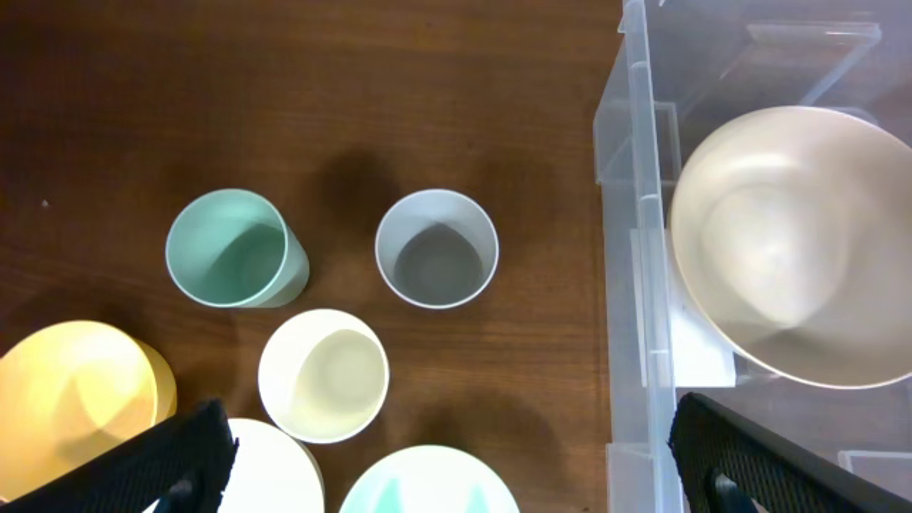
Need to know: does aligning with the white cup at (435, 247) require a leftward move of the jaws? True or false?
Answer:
True.
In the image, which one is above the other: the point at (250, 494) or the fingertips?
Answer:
The fingertips.
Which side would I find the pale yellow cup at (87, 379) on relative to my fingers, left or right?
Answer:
Left.
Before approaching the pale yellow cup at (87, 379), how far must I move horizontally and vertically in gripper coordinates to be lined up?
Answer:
27.9 cm to the left / 16.3 cm down.
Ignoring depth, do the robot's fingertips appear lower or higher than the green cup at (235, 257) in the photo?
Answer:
Lower.
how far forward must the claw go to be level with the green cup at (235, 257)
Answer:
25.1 cm.
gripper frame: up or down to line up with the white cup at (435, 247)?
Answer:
Down.
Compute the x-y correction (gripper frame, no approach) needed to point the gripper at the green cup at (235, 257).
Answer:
17.2 cm to the left / 8.5 cm down.
